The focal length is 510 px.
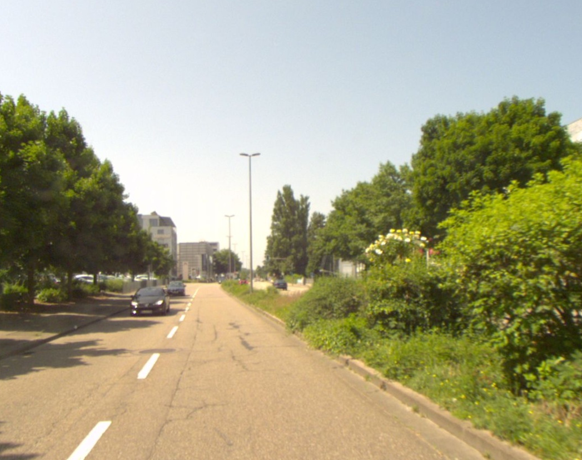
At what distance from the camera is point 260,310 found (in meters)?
24.0

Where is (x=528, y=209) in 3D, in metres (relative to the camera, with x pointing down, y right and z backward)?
(-0.17, 2.37, -5.66)

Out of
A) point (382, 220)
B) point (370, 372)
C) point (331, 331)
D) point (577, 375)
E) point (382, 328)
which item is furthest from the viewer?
point (382, 220)

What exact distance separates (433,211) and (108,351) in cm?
2492

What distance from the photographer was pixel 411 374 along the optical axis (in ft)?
23.8

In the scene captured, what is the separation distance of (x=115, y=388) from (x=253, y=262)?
28.4 meters

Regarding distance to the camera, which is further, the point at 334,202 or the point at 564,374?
the point at 334,202

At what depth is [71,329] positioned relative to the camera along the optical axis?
54.0 ft

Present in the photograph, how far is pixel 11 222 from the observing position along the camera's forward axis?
16.0m

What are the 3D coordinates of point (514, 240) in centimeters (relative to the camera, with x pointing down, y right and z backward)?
(14, 219, -549)

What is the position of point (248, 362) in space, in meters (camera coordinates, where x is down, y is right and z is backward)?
(2.78, -0.95, -10.29)

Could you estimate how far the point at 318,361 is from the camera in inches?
407

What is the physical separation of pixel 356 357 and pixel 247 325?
9.78 metres

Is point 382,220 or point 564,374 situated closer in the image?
point 564,374

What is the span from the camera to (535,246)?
5.04 m

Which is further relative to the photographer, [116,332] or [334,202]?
[334,202]

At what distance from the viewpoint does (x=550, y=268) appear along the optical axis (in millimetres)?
4913

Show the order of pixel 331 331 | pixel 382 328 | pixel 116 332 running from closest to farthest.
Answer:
1. pixel 382 328
2. pixel 331 331
3. pixel 116 332

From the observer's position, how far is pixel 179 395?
7257 mm

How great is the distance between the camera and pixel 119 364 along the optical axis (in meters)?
10.1

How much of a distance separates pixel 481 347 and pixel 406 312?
4.49 metres

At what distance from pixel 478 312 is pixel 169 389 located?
475cm

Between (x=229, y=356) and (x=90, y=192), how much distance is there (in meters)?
15.4
